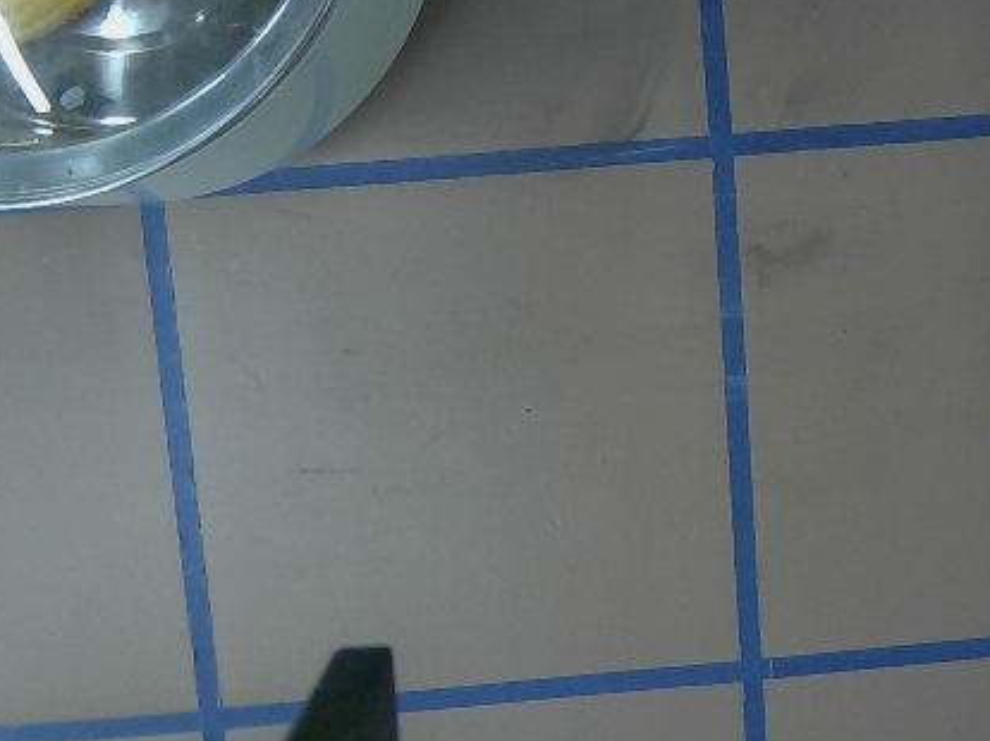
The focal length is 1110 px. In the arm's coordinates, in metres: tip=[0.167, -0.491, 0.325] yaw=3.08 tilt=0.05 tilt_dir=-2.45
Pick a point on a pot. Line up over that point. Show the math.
Pot: pixel (230, 87)
Spot straight below the gripper: (645, 342)
Gap right in the image ≈ -0.130 m
Gap up in the image ≈ 0.100 m
Image right, in the arm's axes = (cos(yaw), sin(yaw)) = (cos(3.08), sin(3.08)) = (-0.998, 0.062)
Image up, in the arm's axes = (-sin(yaw), cos(yaw)) = (-0.062, -0.998)
Move = gap right · image right + gap up · image up = -0.130 · (-0.998, 0.062) + 0.100 · (-0.062, -0.998) = (0.124, -0.108) m
Target = tip + move = (0.167, -0.491) + (0.124, -0.108) = (0.291, -0.599) m
Length of the move = √(0.124² + (-0.108)²) = 0.164 m
Lined up before moving (within 0.02 m)? 0.164 ≥ 0.02, so no
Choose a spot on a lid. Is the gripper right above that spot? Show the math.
Lid: pixel (87, 8)
Spot straight below the gripper: (645, 342)
Gap right in the image ≈ -0.201 m
Gap up in the image ≈ 0.134 m
Image right, in the arm's axes = (cos(yaw), sin(yaw)) = (cos(3.08), sin(3.08)) = (-0.998, 0.062)
Image up, in the arm's axes = (-sin(yaw), cos(yaw)) = (-0.062, -0.998)
Move = gap right · image right + gap up · image up = -0.201 · (-0.998, 0.062) + 0.134 · (-0.062, -0.998) = (0.192, -0.146) m
Target = tip + move = (0.167, -0.491) + (0.192, -0.146) = (0.359, -0.637) m
Length of the move = √(0.192² + (-0.146)²) = 0.241 m
Lined up (within 0.02 m)? 0.241 ≥ 0.02, so no
